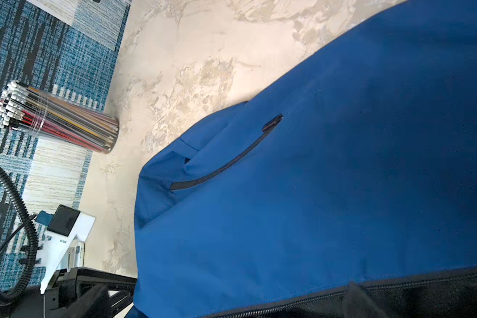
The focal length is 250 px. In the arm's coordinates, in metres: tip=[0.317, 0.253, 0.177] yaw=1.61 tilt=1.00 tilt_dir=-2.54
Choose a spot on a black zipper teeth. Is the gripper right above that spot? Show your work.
Black zipper teeth: pixel (255, 313)
Where the gripper would land: (324, 278)
Offset right in the image: about -0.059 m
Offset up in the image: about -0.028 m
Image right, in the arm's axes = (cos(yaw), sin(yaw)) = (cos(1.61), sin(1.61)) = (-0.039, 0.999)
Image up, in the arm's axes = (-sin(yaw), cos(yaw)) = (-0.999, -0.039)
Move = offset right * image right + offset up * image up = -0.059 * (-0.039, 0.999) + (-0.028) * (-0.999, -0.039) = (0.030, -0.058) m
Goal = tip + move = (0.317, 0.253) + (0.030, -0.058) = (0.347, 0.195) m
Length of the move = sqrt(0.030^2 + (-0.058)^2) = 0.065 m
Lined up (within 0.02 m)? 0.065 >= 0.02, so no
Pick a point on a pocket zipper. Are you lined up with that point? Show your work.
Pocket zipper: pixel (180, 185)
Where the gripper would land: (324, 278)
Offset right in the image: about -0.175 m
Offset up in the image: about 0.094 m
Image right, in the arm's axes = (cos(yaw), sin(yaw)) = (cos(1.61), sin(1.61)) = (-0.039, 0.999)
Image up, in the arm's axes = (-sin(yaw), cos(yaw)) = (-0.999, -0.039)
Move = offset right * image right + offset up * image up = -0.175 * (-0.039, 0.999) + 0.094 * (-0.999, -0.039) = (-0.087, -0.178) m
Goal = tip + move = (0.317, 0.253) + (-0.087, -0.178) = (0.230, 0.075) m
Length of the move = sqrt((-0.087)^2 + (-0.178)^2) = 0.198 m
Lined up (within 0.02 m)? 0.198 >= 0.02, so no
